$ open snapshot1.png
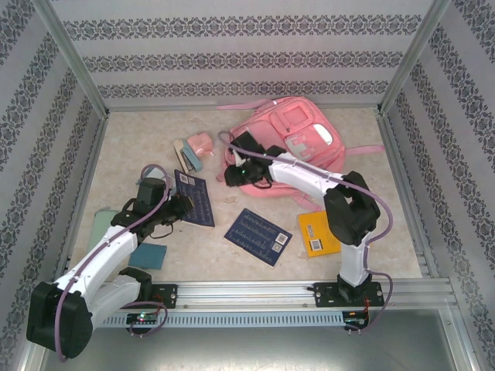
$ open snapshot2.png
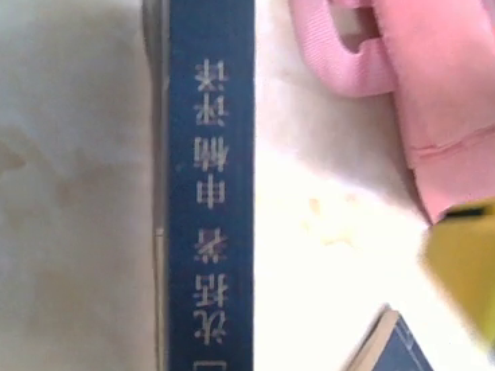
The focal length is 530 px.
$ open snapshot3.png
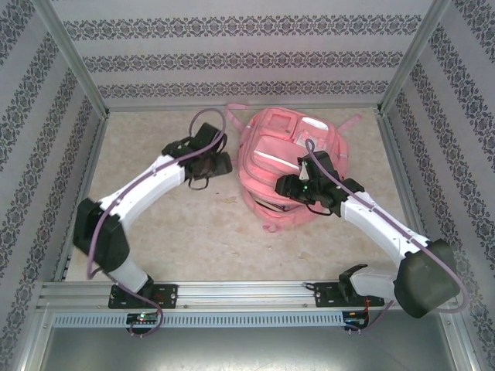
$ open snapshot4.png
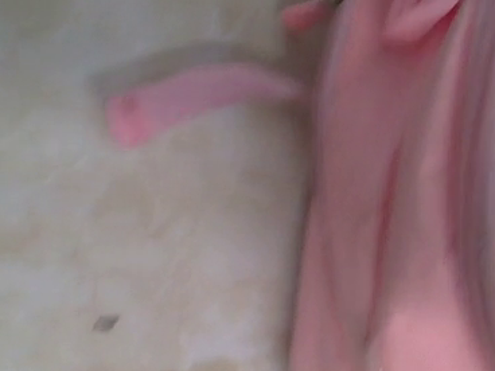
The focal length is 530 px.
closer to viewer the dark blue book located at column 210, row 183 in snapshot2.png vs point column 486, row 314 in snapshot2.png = the dark blue book located at column 210, row 183 in snapshot2.png
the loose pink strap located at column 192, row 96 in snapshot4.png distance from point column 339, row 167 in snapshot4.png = 8.6 centimeters
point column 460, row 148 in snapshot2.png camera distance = 24.0 centimeters
